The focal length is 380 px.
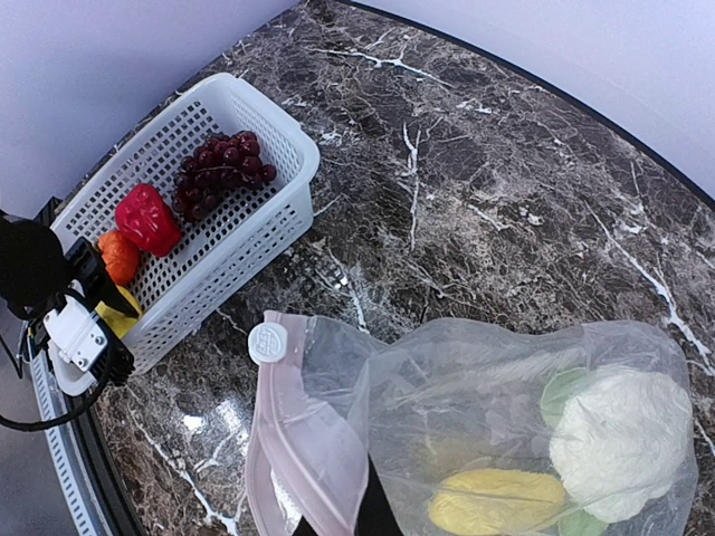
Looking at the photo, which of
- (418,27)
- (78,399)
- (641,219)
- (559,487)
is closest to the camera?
(559,487)

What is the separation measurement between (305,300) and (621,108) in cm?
42.8

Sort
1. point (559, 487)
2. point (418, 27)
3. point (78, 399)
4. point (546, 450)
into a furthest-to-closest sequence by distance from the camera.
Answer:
1. point (418, 27)
2. point (78, 399)
3. point (546, 450)
4. point (559, 487)

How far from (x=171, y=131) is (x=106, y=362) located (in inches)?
12.26

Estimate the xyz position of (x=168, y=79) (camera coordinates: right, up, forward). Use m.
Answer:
(-0.351, 0.371, 0.632)

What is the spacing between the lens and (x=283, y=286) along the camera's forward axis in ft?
1.284

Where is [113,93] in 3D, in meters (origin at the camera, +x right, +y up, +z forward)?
(-0.452, 0.340, 0.593)

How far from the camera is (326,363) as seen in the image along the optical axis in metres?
0.336

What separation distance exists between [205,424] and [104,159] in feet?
1.879

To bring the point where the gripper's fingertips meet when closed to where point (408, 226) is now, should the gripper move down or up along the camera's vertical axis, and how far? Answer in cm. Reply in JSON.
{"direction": "up", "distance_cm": 9.5}

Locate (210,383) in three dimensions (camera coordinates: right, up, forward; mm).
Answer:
(-142, -119, 369)

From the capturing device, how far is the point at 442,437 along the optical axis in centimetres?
30.1

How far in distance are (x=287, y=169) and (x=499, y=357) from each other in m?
0.281

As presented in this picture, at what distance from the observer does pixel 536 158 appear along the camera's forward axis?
1.208 feet

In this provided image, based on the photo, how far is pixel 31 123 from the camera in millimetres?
522

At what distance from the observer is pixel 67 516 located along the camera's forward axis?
1.128 feet

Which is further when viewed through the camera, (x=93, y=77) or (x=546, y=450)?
(x=93, y=77)

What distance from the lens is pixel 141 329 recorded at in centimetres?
29.1

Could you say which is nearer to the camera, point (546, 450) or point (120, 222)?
point (546, 450)

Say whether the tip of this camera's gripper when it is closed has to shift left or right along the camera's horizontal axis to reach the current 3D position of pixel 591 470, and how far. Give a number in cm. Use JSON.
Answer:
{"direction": "right", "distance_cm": 18.7}

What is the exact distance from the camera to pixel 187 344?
0.396m

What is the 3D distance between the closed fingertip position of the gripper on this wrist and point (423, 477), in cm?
24.0

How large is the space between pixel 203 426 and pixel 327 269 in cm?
20.7

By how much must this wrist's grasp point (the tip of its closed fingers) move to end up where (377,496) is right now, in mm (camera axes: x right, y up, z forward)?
(6, 6, -25)

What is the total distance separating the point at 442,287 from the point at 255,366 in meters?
0.196

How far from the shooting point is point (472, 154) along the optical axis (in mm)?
393

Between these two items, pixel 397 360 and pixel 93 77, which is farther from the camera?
pixel 93 77
